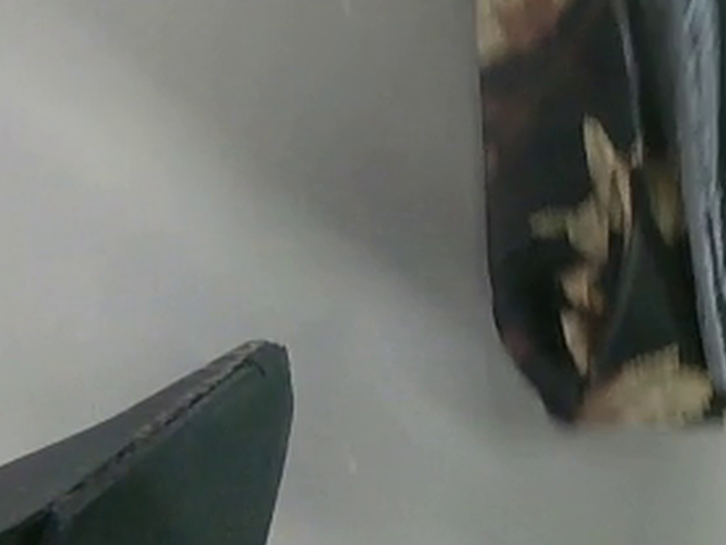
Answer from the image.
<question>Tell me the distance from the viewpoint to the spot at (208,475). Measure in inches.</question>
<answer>4.9</answer>
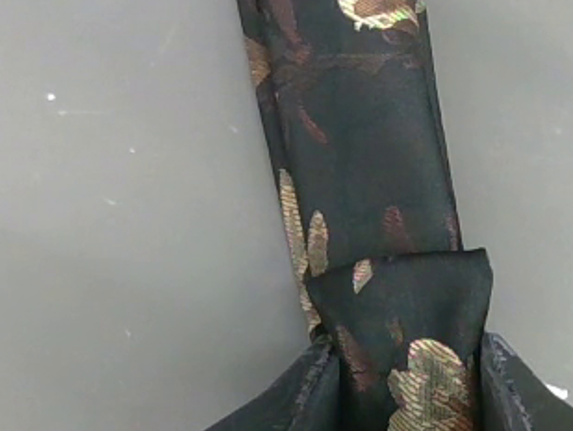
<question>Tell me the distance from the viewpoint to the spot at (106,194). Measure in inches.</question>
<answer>6.4</answer>
